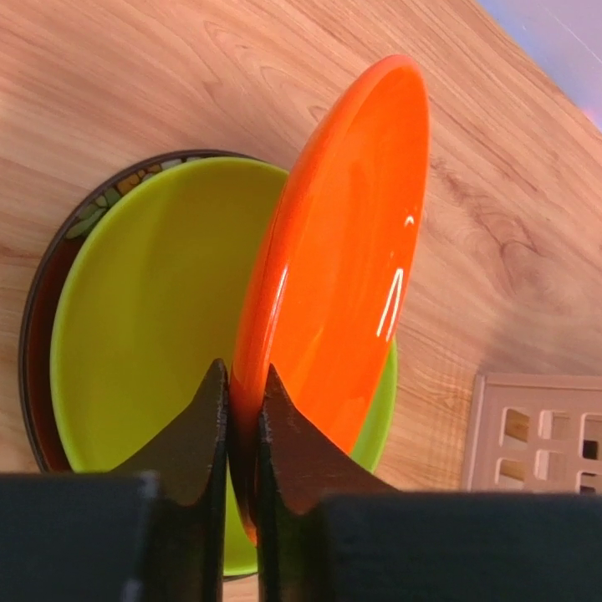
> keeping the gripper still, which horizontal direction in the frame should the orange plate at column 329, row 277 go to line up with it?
left
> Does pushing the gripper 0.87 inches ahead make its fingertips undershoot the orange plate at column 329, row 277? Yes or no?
yes
